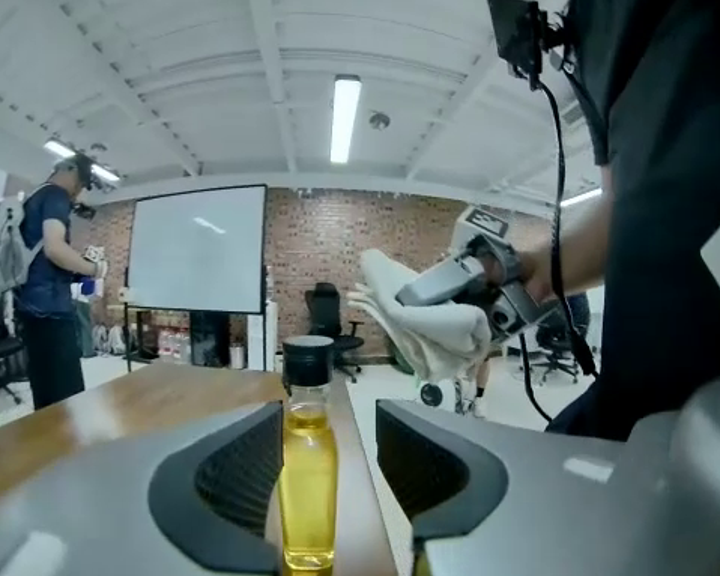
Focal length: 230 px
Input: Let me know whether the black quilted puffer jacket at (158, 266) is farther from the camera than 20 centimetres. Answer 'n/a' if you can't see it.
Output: n/a
Input: dist the bottle at (307, 477) to the spot at (540, 306)? Round it. Don't use digits. Answer 'n/a' if you can't see it.
Output: Twenty-six centimetres.
